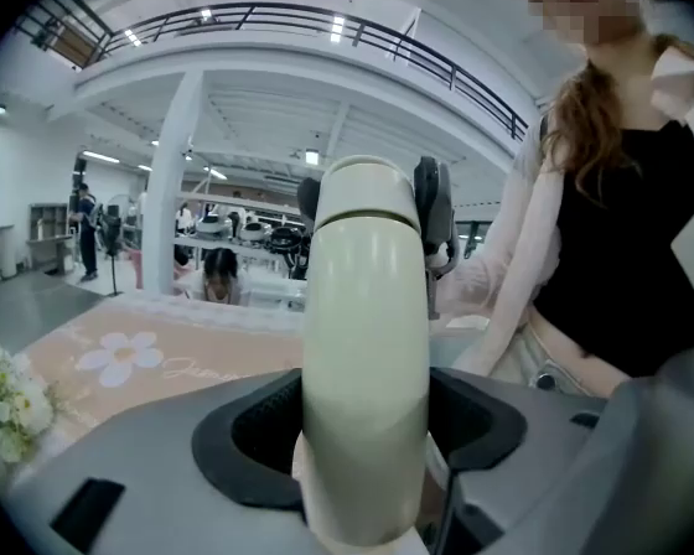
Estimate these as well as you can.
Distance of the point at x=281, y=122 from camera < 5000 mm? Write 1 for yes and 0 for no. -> 1
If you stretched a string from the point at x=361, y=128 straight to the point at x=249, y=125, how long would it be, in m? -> 1.953 m
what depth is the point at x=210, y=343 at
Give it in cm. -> 35.4 cm
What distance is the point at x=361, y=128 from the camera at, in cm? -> 229.5 cm
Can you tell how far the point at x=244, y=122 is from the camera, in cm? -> 242.0 cm
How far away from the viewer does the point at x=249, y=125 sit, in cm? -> 253.7 cm
